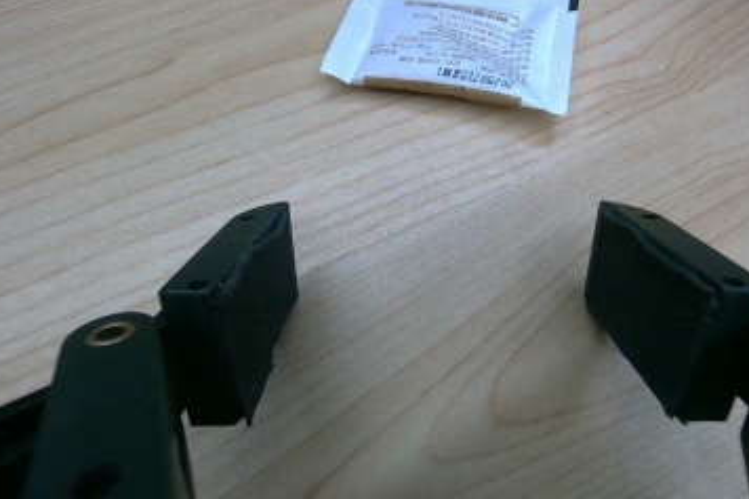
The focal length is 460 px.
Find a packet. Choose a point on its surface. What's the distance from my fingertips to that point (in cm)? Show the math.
Where the fingertips would meet: at (432, 226), depth: about 10.8 cm
Packet: at (478, 47), depth: about 13.2 cm
Ahead = object depth - fingertip depth = 13.2 - 10.8 = 2.4 cm
Right of the fingertips: about 1.4 cm
Down from the fingertips: about -5.3 cm
Distance = sqrt(ahead^2 + right^2 + down^2) = sqrt(2.4^2 + 1.4^2 + (-5.3)^2) = 6.0 cm
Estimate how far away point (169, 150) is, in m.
0.121
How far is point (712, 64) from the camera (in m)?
0.137
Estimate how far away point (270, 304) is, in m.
0.081
